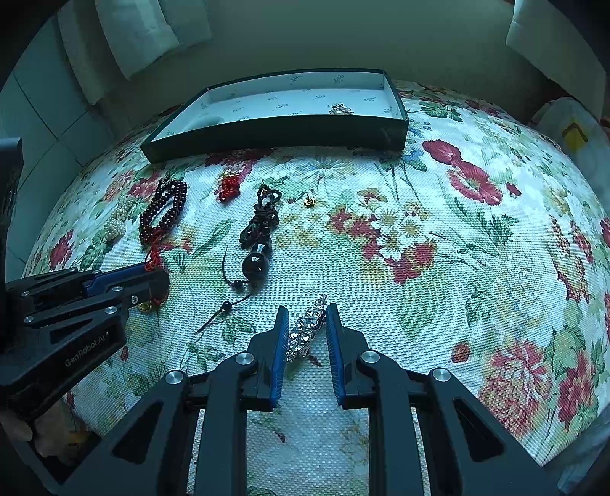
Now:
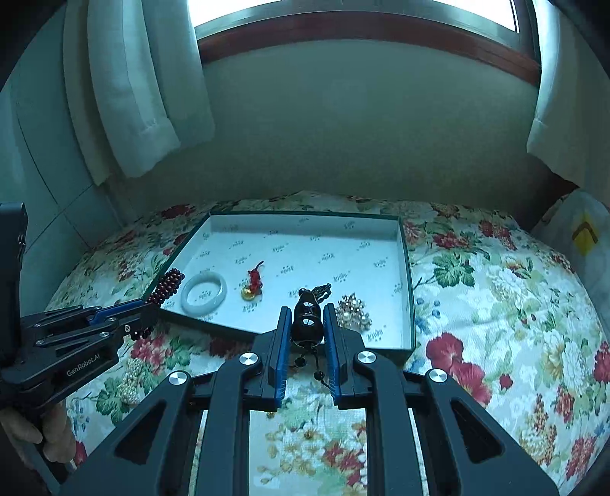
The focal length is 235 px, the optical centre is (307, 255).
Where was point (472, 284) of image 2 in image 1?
[460, 121]
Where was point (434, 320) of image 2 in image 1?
[426, 130]
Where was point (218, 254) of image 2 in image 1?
[216, 111]
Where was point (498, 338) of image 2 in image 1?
[494, 156]
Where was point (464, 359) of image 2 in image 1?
[464, 159]
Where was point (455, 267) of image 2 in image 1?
[442, 110]
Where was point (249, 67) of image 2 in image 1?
out of view
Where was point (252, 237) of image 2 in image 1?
[249, 97]
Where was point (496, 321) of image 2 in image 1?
[489, 146]
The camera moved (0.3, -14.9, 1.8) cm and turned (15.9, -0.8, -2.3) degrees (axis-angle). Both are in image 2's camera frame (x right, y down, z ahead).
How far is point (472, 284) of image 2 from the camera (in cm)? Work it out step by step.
In image 1: (460, 121)
Lens distortion: too large to triangulate
Depth by eye ≈ 25.9 cm
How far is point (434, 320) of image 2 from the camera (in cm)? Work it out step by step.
In image 1: (426, 130)
Lens distortion: too large to triangulate
Depth by eye ≈ 23.3 cm
